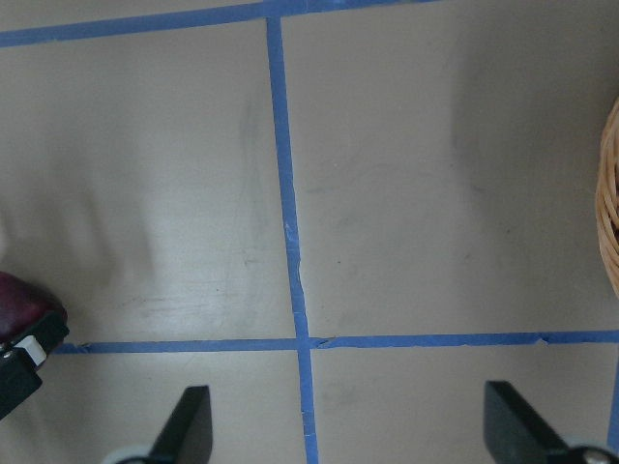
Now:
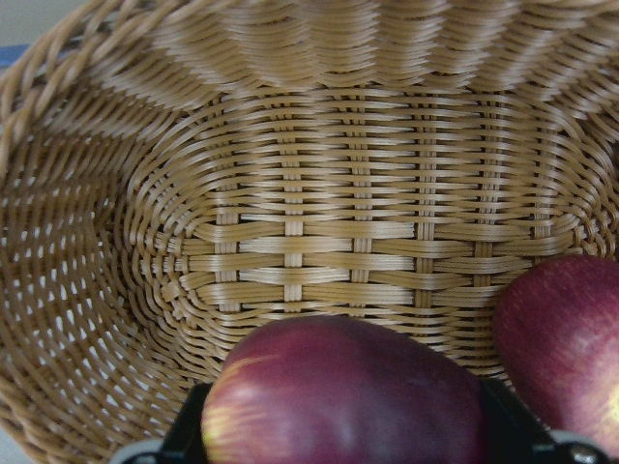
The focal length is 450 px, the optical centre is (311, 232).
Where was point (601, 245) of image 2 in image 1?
out of view
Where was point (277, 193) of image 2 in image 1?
out of view
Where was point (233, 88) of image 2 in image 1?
out of view
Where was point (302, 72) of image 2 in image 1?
out of view
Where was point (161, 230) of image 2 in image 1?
out of view
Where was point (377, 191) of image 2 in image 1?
out of view
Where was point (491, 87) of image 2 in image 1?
out of view
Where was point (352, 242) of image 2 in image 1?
out of view
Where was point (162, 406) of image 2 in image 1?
out of view
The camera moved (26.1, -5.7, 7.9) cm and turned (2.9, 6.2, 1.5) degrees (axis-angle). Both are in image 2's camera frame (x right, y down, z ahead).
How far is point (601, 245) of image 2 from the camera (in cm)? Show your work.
Match in image 1: out of view, so can't triangulate
Depth by eye ≈ 23.3 cm
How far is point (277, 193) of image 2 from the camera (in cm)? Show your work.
Match in image 1: out of view, so can't triangulate
Depth by eye ≈ 21.9 cm
